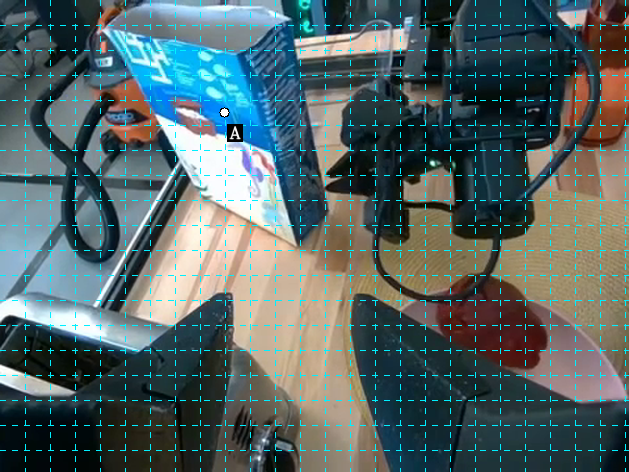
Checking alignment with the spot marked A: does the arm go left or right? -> left
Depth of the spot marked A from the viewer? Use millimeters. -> 447
